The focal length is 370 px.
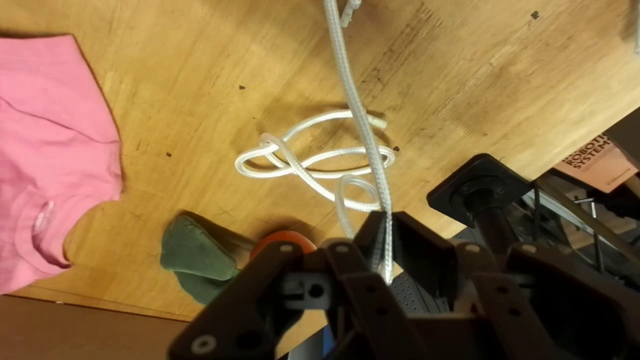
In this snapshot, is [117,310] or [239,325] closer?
[239,325]

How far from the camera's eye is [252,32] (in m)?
0.25

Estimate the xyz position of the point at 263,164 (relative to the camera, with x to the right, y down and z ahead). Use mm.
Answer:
(-53, -17, 332)

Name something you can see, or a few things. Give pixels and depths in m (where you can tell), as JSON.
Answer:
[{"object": "red-and-green plush", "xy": [207, 253], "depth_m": 0.364}, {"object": "pink T-shirt", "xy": [54, 145], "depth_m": 0.293}, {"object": "braided white cord", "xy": [370, 147]}, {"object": "black post", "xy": [477, 192], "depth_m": 0.356}]

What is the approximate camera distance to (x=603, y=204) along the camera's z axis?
138.7 centimetres

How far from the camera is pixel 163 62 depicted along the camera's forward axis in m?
0.26

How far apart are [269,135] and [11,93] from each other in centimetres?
18.5

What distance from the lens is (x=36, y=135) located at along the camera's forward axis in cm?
28.6

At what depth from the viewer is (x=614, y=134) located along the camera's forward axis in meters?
0.81

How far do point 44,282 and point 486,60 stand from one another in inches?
20.60

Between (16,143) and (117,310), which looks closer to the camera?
(16,143)

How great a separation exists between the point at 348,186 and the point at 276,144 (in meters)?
0.09

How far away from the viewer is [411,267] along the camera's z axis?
15.1 cm

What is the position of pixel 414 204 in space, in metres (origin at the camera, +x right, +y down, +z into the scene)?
(0.097, 0.023, 0.384)

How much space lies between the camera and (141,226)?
0.38 meters

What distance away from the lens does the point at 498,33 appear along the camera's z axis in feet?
0.86

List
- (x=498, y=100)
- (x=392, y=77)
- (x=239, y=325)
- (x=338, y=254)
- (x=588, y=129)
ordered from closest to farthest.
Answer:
(x=239, y=325), (x=338, y=254), (x=392, y=77), (x=498, y=100), (x=588, y=129)

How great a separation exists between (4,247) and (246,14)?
309 mm
